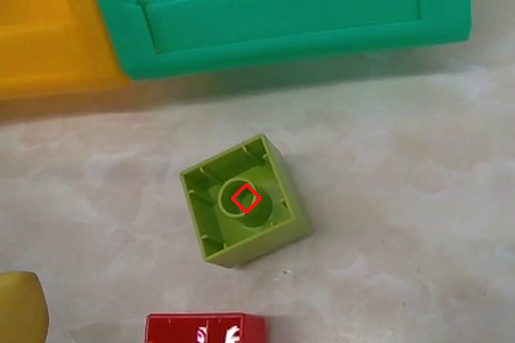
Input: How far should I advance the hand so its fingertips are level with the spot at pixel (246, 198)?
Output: 7.8 cm
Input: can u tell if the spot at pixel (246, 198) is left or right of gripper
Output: left
